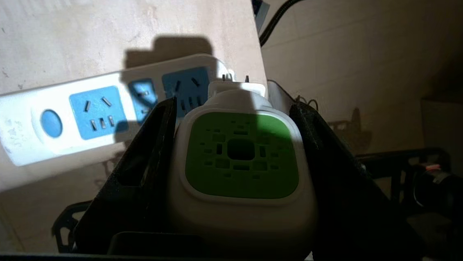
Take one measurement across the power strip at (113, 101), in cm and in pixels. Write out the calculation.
Physical span: about 5.1 cm
Edge pixels: (108, 74), (122, 141)
Apparent span = sqrt((122 - 108)^2 + (141 - 74)^2) = 68 px
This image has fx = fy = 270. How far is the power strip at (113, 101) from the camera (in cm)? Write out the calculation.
Distance from the camera = focal length * physical span / apparent span = 270 * 5.1 / 68 = 20.2 cm
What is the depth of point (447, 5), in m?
1.13
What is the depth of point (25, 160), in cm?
19.4
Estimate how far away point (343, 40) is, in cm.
109.3
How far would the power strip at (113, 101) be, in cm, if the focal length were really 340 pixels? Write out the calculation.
Distance from the camera = focal length * physical span / apparent span = 340 * 5.1 / 68 = 25.5 cm
